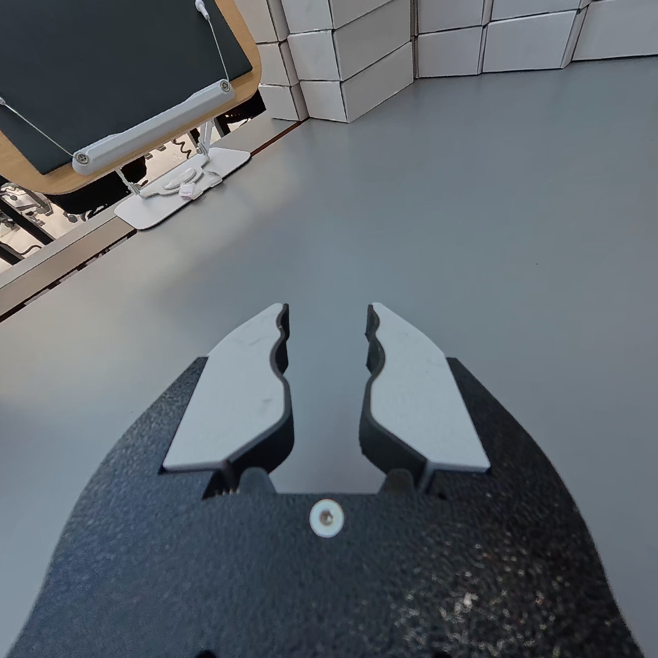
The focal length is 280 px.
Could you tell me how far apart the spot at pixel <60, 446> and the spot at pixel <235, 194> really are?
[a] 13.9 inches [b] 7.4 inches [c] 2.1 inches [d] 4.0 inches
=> a
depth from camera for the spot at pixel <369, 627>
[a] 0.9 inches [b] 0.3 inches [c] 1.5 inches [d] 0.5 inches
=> c
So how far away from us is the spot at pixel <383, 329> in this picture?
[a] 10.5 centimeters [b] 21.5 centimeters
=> a
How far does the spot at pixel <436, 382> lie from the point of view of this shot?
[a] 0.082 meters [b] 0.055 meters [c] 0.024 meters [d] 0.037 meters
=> a
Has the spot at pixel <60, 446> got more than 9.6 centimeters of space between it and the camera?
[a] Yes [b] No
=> a
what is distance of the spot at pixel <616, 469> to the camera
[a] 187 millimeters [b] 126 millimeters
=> b
